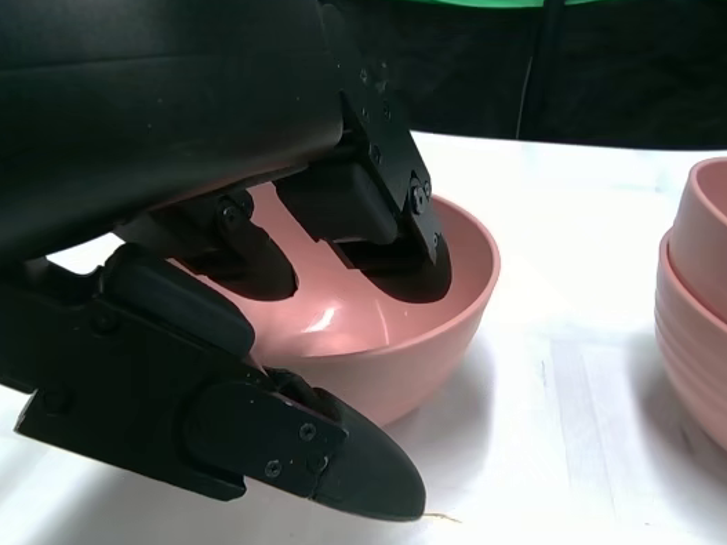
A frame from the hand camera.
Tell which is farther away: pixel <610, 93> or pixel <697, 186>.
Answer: pixel <610, 93>
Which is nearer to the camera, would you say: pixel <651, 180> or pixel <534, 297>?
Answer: pixel <534, 297>
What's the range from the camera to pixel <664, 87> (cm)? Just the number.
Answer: 70.4
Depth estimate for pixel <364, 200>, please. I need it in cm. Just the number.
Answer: 11.3
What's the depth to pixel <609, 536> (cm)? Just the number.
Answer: 15.5
